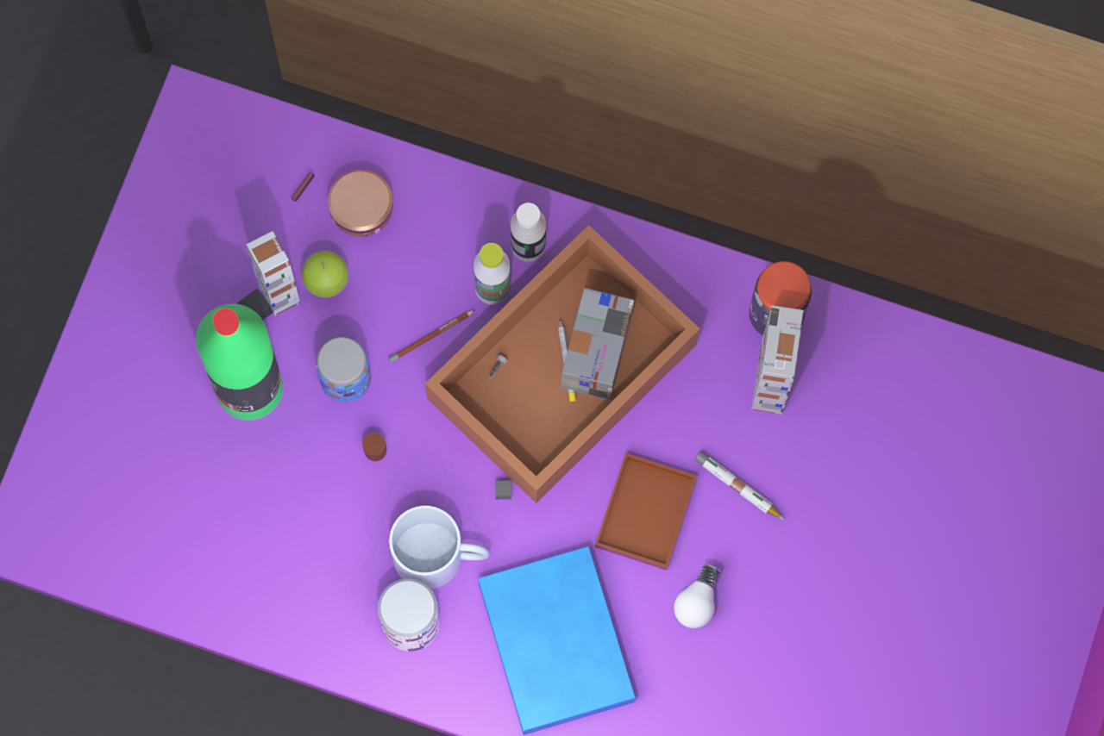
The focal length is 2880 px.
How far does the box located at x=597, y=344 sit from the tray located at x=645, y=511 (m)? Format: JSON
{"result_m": 0.23}

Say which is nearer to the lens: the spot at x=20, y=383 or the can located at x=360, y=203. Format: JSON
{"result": "can located at x=360, y=203"}

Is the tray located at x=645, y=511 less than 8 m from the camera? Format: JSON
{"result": true}

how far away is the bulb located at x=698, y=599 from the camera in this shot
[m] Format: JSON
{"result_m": 3.64}

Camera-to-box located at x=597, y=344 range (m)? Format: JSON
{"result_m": 3.69}

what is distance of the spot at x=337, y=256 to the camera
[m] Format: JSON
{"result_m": 3.76}

